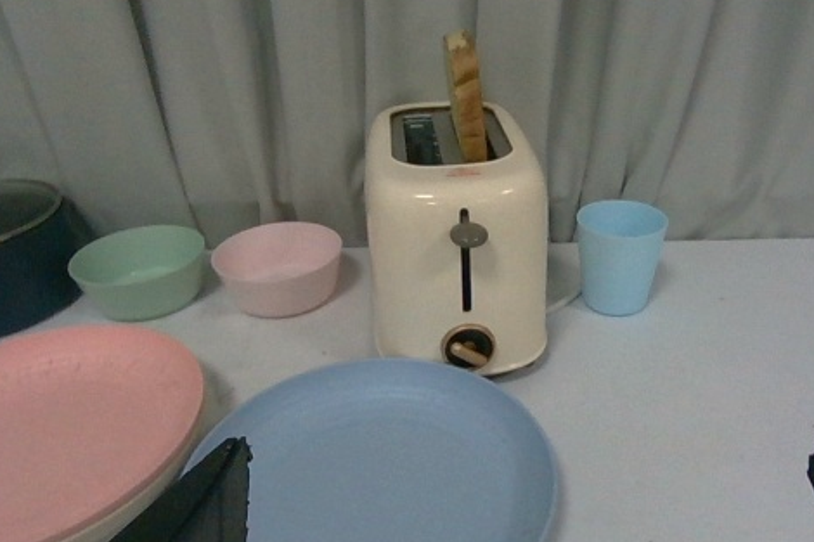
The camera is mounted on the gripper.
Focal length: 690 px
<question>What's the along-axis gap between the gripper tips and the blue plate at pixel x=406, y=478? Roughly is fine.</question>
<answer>~0.24 m</answer>
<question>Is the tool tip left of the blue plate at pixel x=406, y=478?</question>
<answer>no</answer>
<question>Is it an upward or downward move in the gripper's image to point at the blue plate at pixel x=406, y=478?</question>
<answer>down</answer>
